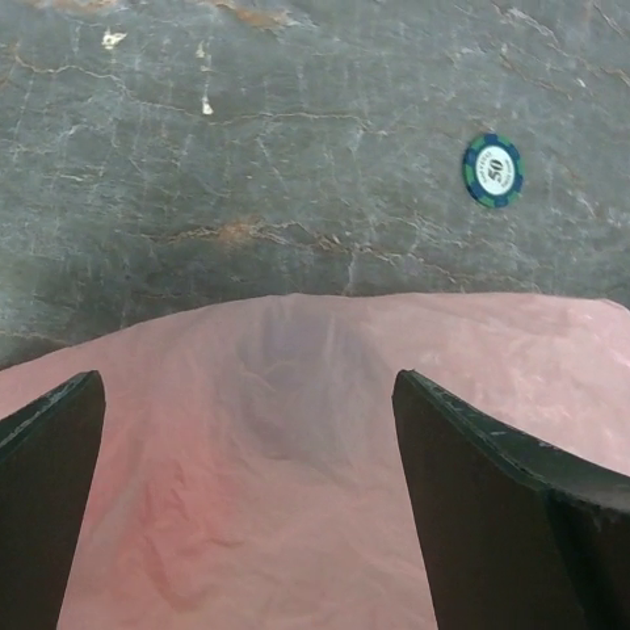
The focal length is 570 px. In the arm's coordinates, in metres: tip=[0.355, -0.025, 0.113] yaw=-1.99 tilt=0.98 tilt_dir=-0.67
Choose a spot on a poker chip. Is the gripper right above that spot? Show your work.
Poker chip: at (491, 158)
Where the gripper would land: (183, 374)
Gap right in the image ~ 0.175 m
Gap up in the image ~ 0.112 m
Image right, in the arm's axes = (cos(yaw), sin(yaw)) = (cos(-1.99), sin(-1.99)) = (-0.407, -0.913)
Image up, in the arm's axes = (-sin(yaw), cos(yaw)) = (0.913, -0.407)
Move = gap right * image right + gap up * image up = 0.175 * (-0.407, -0.913) + 0.112 * (0.913, -0.407) = (0.031, -0.205) m
Goal = tip + move = (0.355, -0.025) + (0.031, -0.205) = (0.386, -0.230) m
Distance to move = sqrt(0.031**2 + (-0.205)**2) = 0.207 m
Lined up (within 0.02 m)? 0.207 >= 0.02, so no
